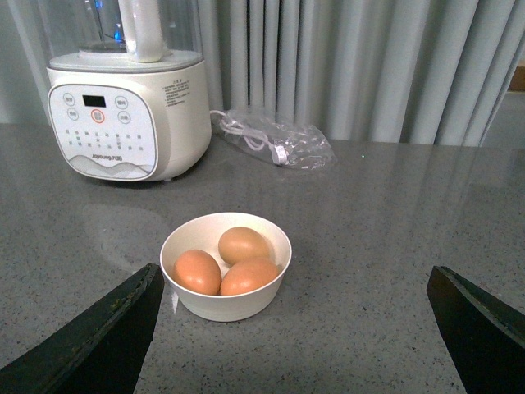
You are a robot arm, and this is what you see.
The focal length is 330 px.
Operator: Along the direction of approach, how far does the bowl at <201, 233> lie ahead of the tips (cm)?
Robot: Along the gripper's pointing direction, the bowl at <201, 233> lies ahead of the fingertips by 20.4 cm.
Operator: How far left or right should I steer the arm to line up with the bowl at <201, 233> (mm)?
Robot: Laterally, the bowl at <201, 233> lies away from the gripper tips by 74 mm to the left.
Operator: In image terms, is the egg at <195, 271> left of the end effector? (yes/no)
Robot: yes
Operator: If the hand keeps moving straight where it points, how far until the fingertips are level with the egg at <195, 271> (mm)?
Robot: Counting only the direction the gripper points, the egg at <195, 271> is ahead of the jaw tips by 139 mm.
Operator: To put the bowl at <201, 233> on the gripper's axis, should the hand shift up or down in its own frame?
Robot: In the tool frame, pointing straight at the bowl at <201, 233> requires the gripper to move down.
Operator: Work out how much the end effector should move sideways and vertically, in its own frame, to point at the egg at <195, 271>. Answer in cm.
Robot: The in-plane displacement from the gripper axis to the egg at <195, 271> amounts to 6.7 cm to the left and 12.5 cm down.
